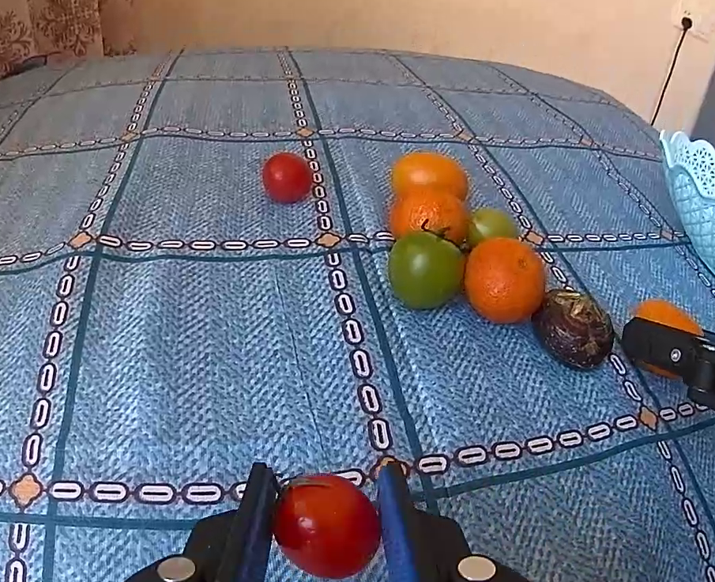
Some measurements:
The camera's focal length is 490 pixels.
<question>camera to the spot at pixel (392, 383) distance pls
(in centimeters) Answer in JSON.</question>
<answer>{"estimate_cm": 18.8}</answer>
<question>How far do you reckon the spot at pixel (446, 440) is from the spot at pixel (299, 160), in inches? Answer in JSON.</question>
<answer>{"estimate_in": 6.8}</answer>
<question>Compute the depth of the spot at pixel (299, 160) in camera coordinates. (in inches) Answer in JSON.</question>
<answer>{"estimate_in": 10.5}</answer>
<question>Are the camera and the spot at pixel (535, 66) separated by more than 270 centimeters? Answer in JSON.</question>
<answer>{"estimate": false}</answer>
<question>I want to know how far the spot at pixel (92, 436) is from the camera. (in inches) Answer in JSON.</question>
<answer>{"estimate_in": 5.8}</answer>
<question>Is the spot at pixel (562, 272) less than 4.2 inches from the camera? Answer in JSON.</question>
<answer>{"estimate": false}</answer>
